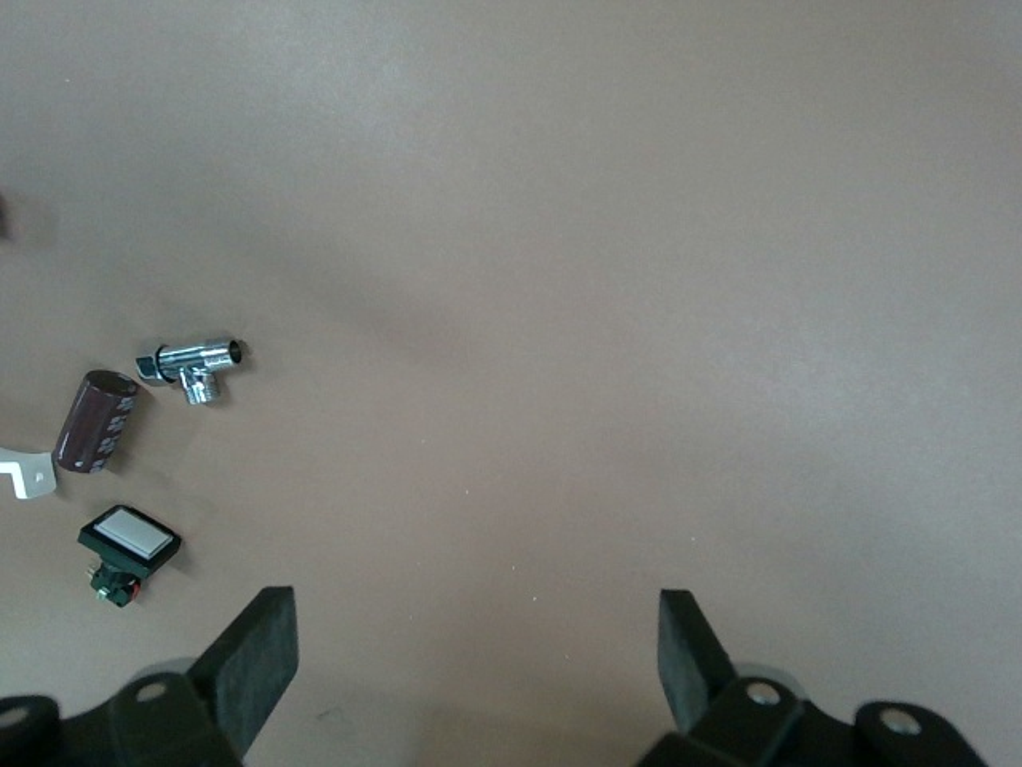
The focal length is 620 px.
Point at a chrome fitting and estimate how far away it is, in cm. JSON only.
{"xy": [189, 366], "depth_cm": 37.2}
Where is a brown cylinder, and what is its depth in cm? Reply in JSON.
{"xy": [104, 400], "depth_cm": 37.4}
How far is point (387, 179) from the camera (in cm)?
36.0
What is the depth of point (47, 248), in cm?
38.3
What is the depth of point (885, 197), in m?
0.341
